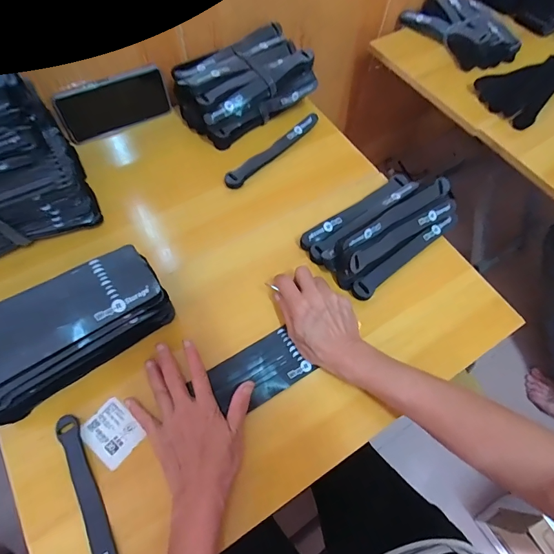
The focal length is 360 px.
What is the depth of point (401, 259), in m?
0.49
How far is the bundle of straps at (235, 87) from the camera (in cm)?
59.2
